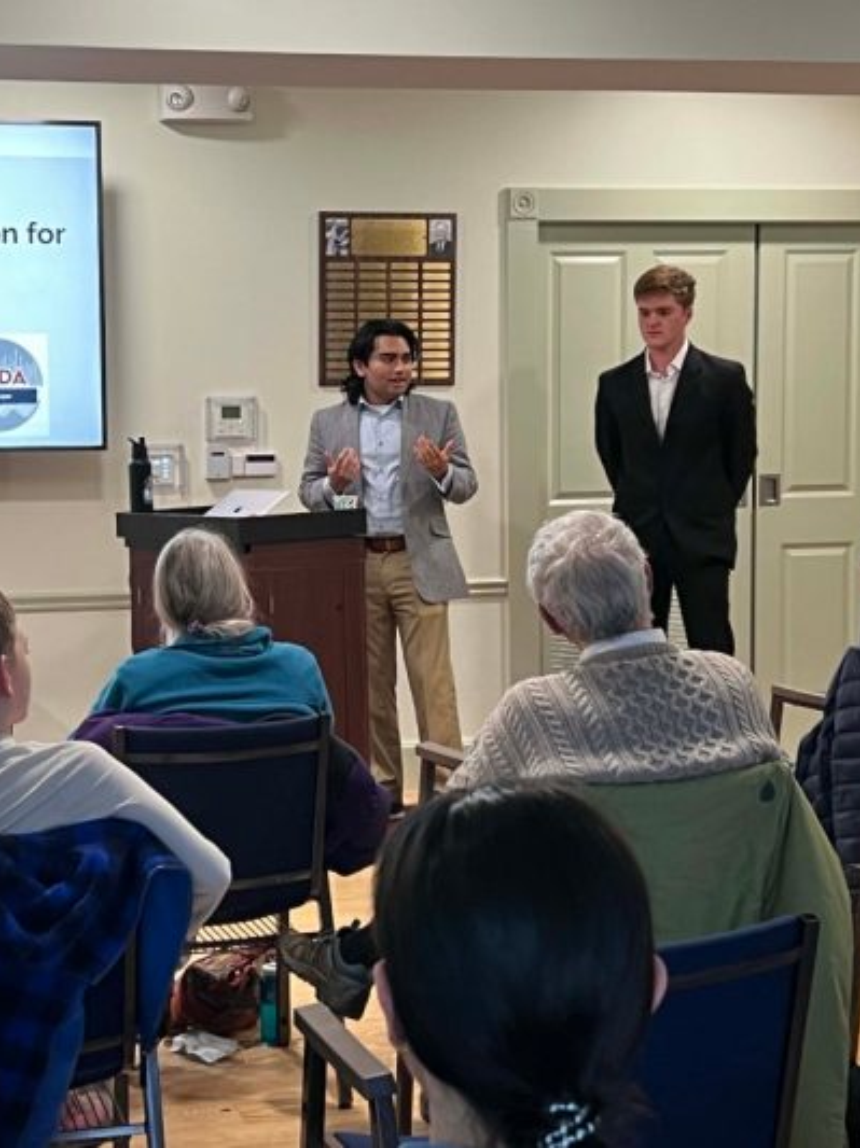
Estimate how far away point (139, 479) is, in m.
6.09
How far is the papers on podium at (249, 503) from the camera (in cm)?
550.4
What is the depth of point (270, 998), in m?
4.09
